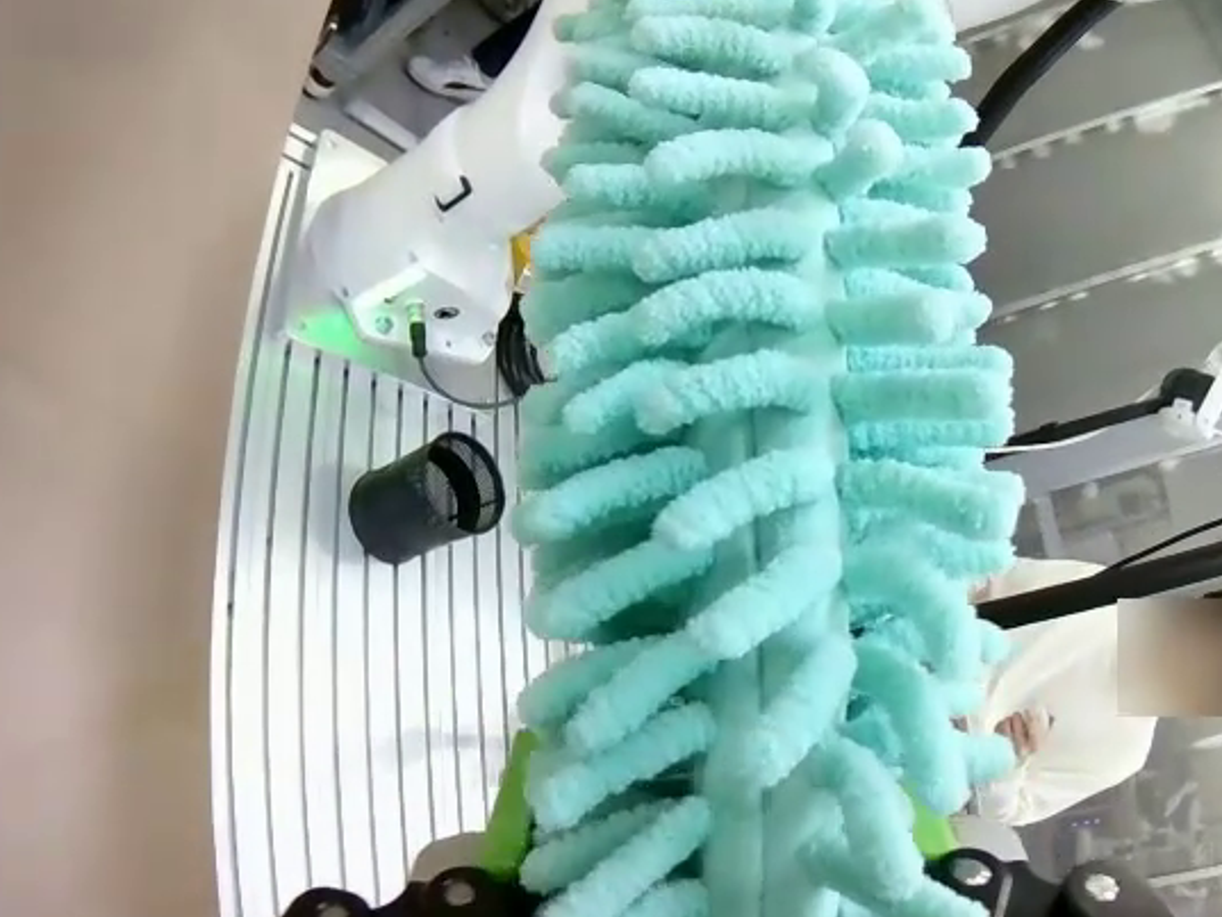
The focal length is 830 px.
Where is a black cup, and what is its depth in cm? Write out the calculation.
Location: (442, 497)
Edge pixels: (353, 525), (496, 470)
Apparent size = sqrt((496 - 353)**2 + (525 - 470)**2) = 153 px
True size ~ 12.5 cm
Distance = focal length * true size / apparent size = 830 * 12.5 / 153 = 67.8 cm
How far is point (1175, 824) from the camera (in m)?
2.049
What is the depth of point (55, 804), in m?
0.283
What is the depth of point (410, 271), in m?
0.628
